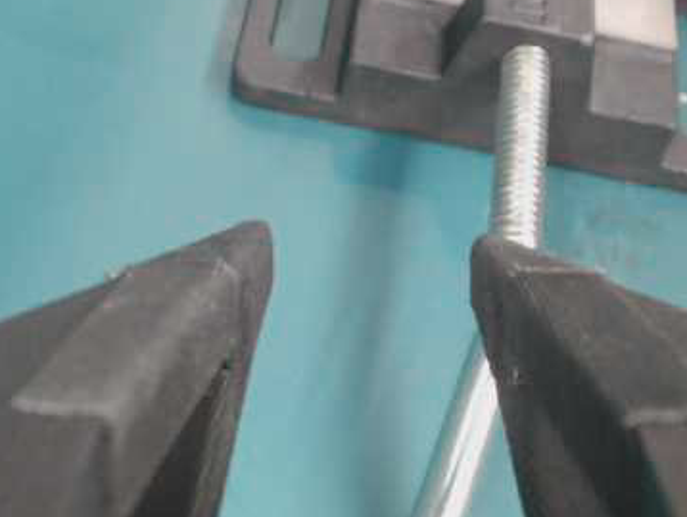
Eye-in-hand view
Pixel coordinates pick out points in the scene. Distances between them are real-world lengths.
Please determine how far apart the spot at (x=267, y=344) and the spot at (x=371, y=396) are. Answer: Close to 3.1cm.
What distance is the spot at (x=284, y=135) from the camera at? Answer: About 37.0cm from the camera.
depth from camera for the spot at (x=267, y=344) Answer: 32.9cm.
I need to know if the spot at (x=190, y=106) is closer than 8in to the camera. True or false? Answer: false
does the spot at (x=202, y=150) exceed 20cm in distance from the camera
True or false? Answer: true
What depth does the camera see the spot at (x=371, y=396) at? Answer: About 32.5cm from the camera.
